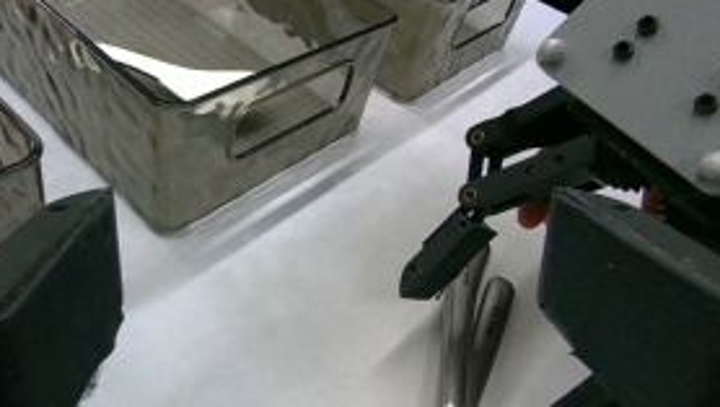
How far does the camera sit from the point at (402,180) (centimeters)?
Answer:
32.6 cm
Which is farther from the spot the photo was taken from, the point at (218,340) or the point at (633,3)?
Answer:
the point at (218,340)
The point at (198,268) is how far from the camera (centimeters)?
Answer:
24.6 cm
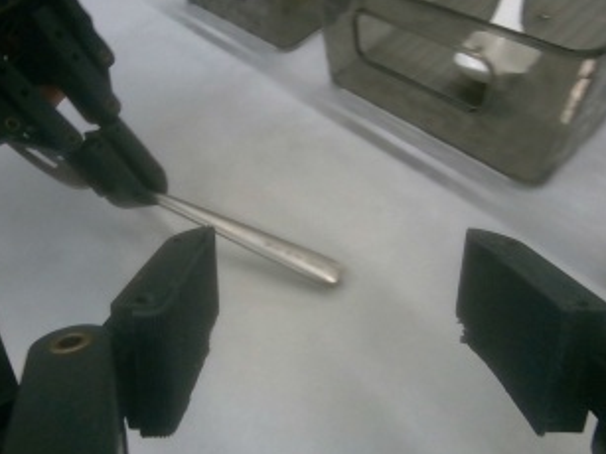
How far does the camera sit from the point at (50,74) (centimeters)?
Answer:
18.9 cm
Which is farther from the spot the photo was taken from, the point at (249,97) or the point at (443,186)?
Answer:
the point at (249,97)
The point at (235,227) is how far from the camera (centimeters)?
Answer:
22.4 cm
